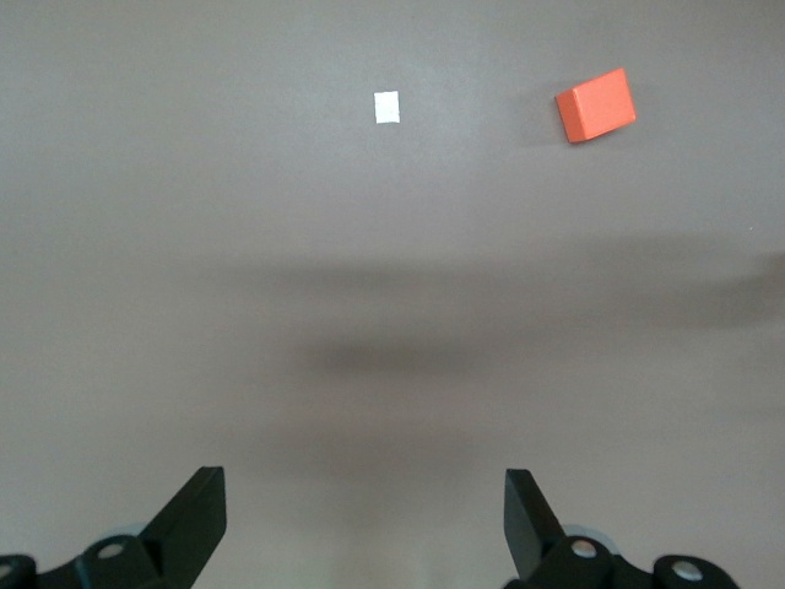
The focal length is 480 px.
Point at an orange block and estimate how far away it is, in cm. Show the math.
Location: (595, 107)
Edge pixels: (587, 81), (606, 132)
Span in pixels = sqrt((606 - 587)^2 + (132 - 81)^2) = 54 px
Actual span: about 4.9 cm
Depth = focal length * actual span / span in pixels = 480 * 4.9 / 54 = 43.6 cm
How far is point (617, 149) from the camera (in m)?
0.491
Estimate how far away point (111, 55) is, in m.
0.471
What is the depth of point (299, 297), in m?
0.532
